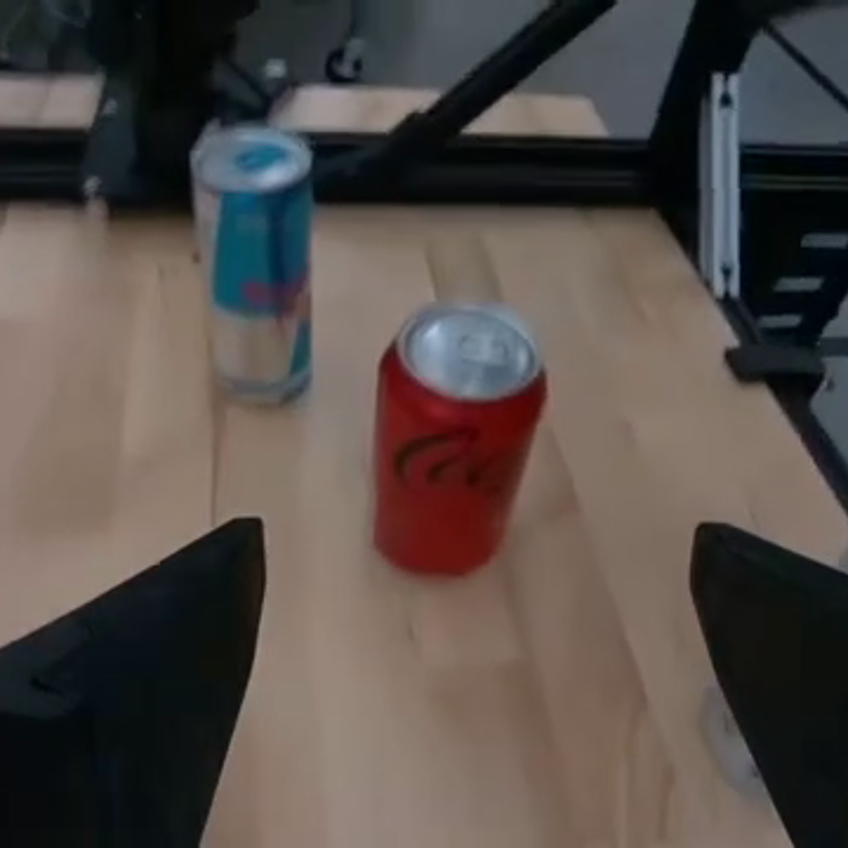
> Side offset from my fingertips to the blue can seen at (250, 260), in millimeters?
92 left
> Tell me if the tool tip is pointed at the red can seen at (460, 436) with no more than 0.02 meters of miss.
No.
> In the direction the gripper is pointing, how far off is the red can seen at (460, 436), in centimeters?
16.5
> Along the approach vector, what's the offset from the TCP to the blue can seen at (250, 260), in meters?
0.255
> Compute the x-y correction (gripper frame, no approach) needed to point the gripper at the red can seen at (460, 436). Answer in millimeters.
1 right; 42 down
